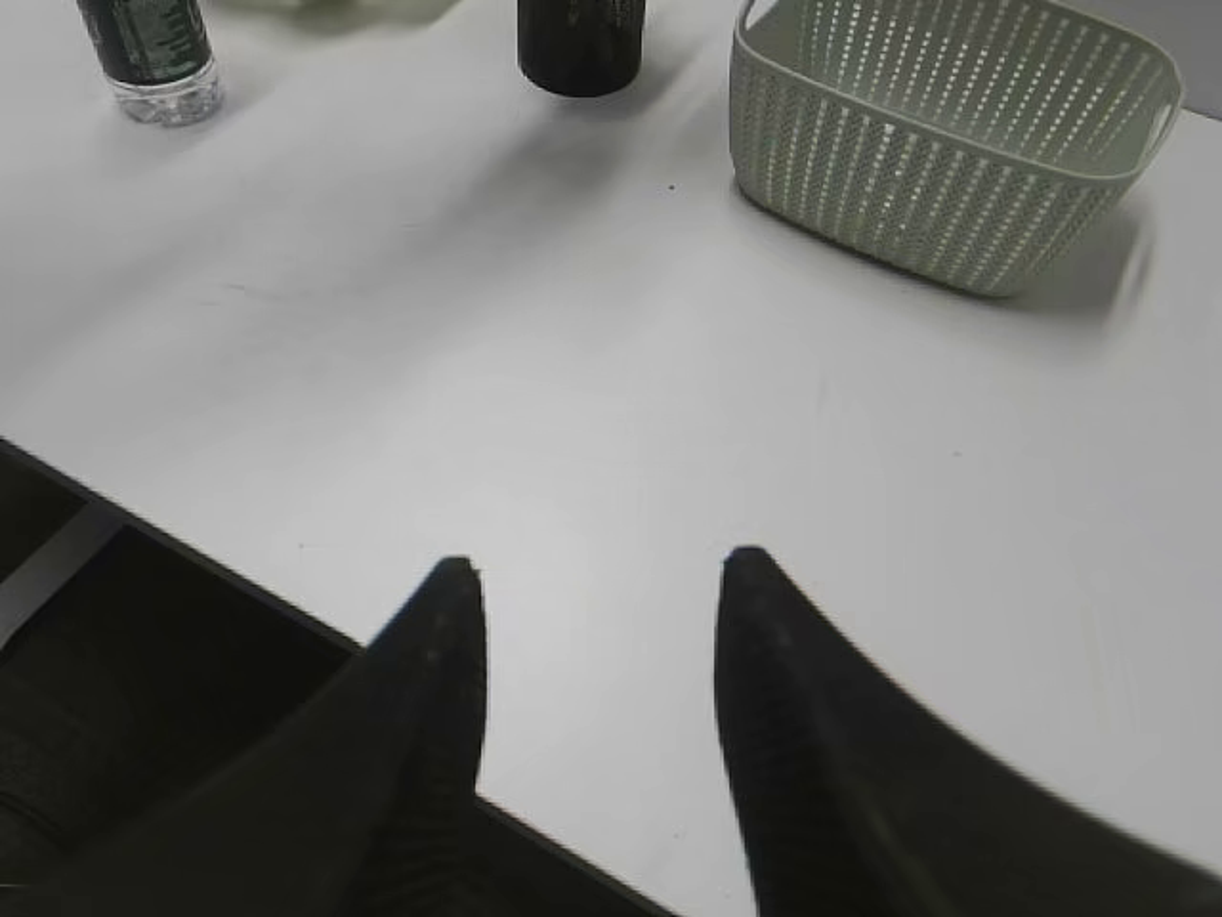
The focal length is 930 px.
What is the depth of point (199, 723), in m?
1.032
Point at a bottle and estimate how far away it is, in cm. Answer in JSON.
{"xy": [155, 52], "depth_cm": 49.5}
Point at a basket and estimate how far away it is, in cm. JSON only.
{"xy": [951, 138], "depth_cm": 41.7}
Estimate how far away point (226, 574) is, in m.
0.371
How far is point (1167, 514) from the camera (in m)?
0.410
